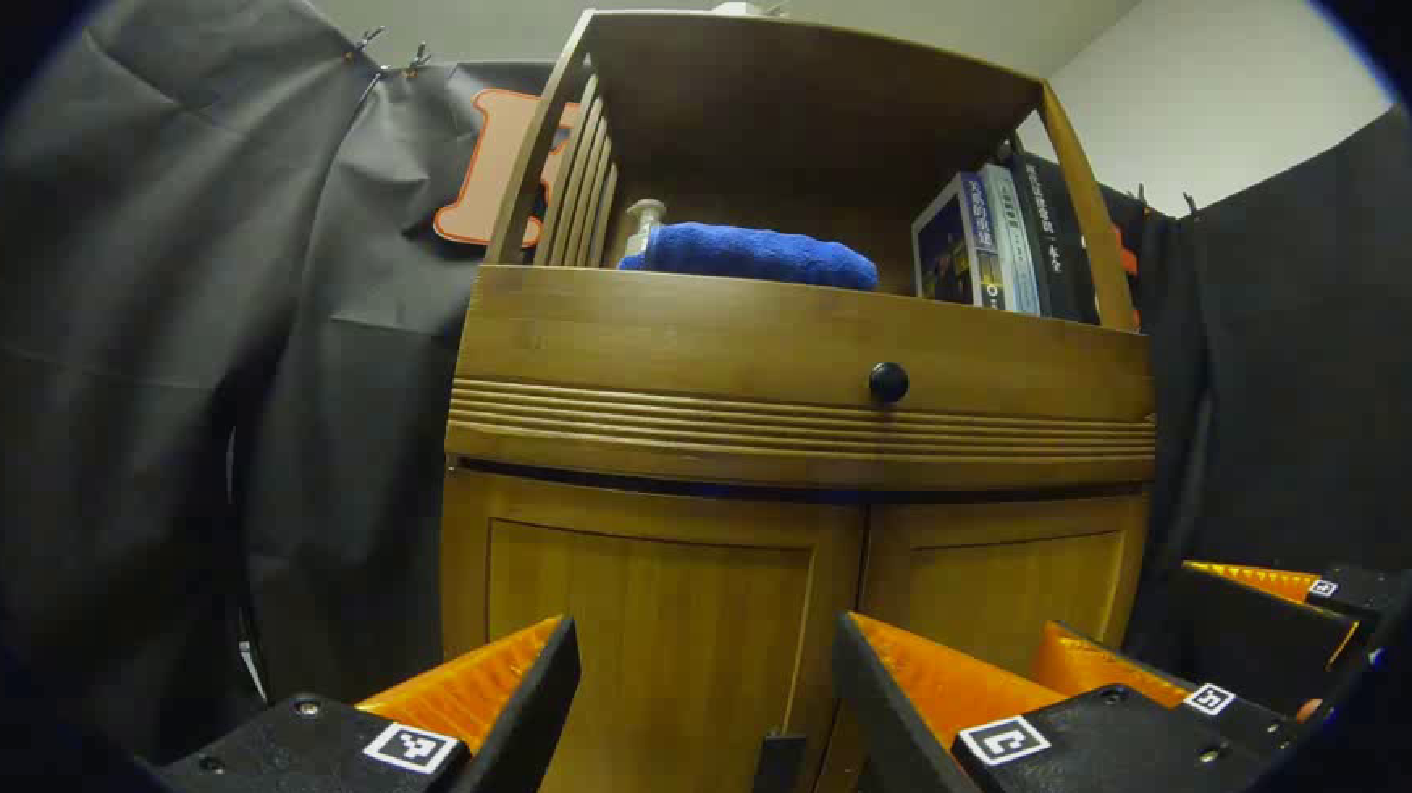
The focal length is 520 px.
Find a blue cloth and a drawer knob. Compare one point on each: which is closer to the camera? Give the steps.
Blue cloth: at (721, 251), depth: about 36.2 cm
Drawer knob: at (886, 380), depth: about 29.7 cm
Compare the depths: 29.7 < 36.2
Closer to the camera: drawer knob
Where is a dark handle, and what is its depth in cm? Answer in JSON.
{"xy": [777, 767], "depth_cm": 25.6}
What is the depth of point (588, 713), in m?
0.280
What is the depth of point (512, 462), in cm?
29.0
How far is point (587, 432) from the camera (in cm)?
29.4
